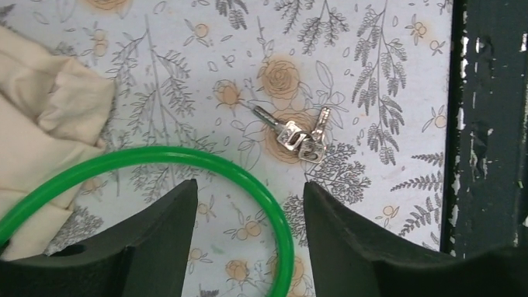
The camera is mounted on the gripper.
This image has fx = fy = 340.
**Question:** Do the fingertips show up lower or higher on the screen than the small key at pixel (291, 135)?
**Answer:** lower

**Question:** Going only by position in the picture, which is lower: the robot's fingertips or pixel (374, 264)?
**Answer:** pixel (374, 264)

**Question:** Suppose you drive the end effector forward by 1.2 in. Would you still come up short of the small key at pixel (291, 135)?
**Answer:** yes

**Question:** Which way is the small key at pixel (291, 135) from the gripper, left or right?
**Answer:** right

